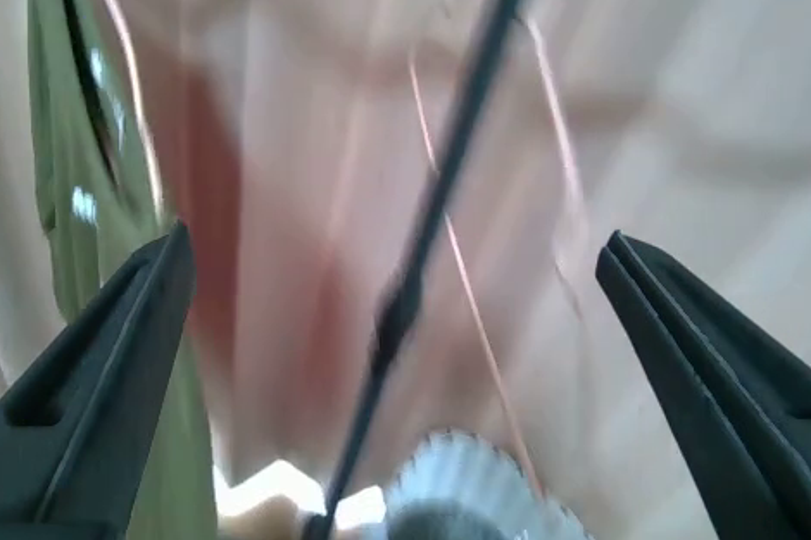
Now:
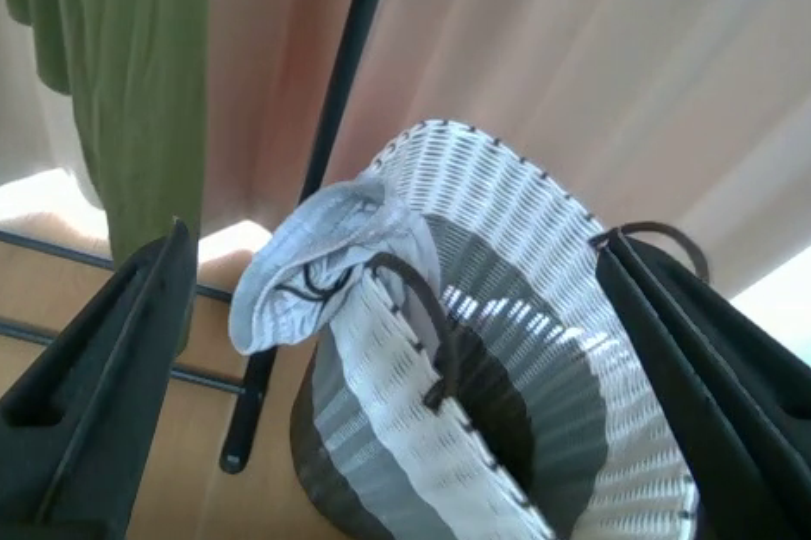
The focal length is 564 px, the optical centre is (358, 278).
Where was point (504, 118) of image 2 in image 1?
[509, 396]
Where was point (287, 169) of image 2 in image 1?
[315, 427]
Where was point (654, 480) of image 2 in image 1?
out of view
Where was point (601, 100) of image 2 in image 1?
[597, 386]
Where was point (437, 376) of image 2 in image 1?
out of view
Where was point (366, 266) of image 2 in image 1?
out of view
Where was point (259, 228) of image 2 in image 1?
[295, 471]
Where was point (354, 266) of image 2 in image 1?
out of view
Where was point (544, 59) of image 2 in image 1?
[539, 356]
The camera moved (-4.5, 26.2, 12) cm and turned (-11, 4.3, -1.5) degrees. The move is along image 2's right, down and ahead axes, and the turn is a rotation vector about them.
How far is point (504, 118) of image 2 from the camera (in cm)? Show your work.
Match in image 1: (509, 396)
Lens distortion: small
Corrected for the turn = (509, 396) rotated by (11, -4.3, 1.5) degrees = (460, 288)
Parallax in y = 288 − 118 = 170 px
Pixels from centre = 288 − 278 = 10 px
Depth = (focal length × move down − pixels from centre × move ahead) / parallax = (564 × 26.2 − 10 × 12) / 170 = (14776.8 − 120) / 170 = 14656.8 / 170 = 86.2 cm
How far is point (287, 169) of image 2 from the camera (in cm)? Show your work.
Match in image 1: (315, 427)
Lens distortion: small
Corrected for the turn = (315, 427) rotated by (11, -4.3, 1.5) degrees = (272, 315)
Parallax in y = 315 − 169 = 146 px
Pixels from centre = 315 − 278 = 37 px
Depth = (focal length × move down − pixels from centre × move ahead) / parallax = (564 × 26.2 − 37 × 12) / 146 = (14776.8 − 444) / 146 = 14332.8 / 146 = 98.2 cm
